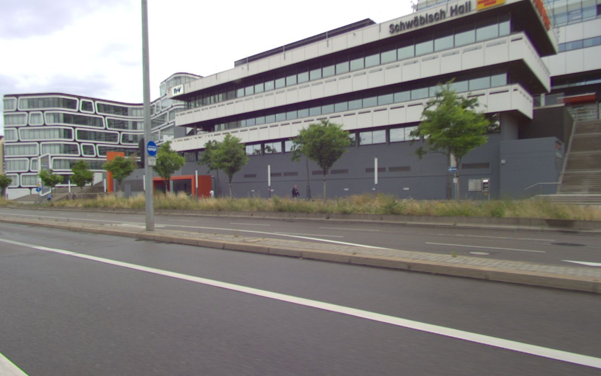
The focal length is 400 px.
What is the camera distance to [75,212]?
42.8m

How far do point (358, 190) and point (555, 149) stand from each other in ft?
60.3

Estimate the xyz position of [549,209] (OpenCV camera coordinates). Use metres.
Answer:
(10.43, 0.89, 17.92)

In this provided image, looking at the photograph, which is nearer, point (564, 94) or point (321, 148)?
point (321, 148)

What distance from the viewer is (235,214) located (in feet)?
90.9

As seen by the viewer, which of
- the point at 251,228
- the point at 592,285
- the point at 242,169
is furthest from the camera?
the point at 242,169

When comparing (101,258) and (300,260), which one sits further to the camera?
(101,258)

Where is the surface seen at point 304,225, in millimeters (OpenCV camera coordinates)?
(193, 2064, 22884)

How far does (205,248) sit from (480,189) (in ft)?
109

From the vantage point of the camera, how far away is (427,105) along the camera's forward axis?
3952cm

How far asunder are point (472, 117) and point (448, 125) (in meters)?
1.21

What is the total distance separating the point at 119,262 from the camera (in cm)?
966

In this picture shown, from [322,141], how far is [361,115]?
20286 millimetres

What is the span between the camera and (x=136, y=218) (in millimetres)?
33317

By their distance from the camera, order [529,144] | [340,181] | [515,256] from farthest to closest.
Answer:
[340,181] > [529,144] > [515,256]

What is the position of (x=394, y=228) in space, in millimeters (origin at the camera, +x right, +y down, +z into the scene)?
(4506, 1905, 19780)

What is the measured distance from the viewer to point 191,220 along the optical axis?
95.5 ft

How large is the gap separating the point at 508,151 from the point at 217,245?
31.8m

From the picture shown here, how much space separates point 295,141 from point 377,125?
29.0ft

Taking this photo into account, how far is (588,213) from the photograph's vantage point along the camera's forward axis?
55.9 feet

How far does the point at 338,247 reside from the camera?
12.1 metres

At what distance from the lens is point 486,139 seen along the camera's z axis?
21.4 metres

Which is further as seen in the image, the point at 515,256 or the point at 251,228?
the point at 251,228
